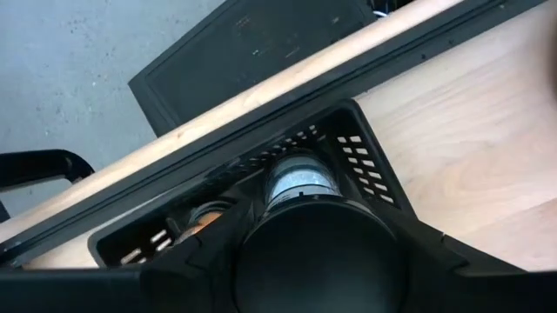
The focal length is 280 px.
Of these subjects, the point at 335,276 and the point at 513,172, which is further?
the point at 513,172

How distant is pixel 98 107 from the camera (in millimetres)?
1085

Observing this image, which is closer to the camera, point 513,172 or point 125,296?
point 125,296

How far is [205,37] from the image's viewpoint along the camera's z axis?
54.3cm

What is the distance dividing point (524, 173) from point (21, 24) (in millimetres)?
1521

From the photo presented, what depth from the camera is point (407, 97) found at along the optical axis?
0.546 ft

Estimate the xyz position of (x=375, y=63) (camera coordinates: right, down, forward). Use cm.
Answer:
(5.2, -5.2, 15.3)

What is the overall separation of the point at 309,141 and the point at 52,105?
1328 mm

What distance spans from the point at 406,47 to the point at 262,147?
0.311ft

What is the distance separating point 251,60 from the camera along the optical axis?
538mm

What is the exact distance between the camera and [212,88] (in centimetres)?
55.3

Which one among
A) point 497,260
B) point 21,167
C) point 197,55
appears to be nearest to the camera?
point 497,260

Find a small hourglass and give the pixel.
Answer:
[300,177]

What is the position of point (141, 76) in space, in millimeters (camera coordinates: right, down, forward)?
(-283, -168, 569)

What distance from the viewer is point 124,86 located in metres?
1.062

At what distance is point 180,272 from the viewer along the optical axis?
2.11 inches

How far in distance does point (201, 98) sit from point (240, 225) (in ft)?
1.695

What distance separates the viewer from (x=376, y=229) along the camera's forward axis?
0.070 m
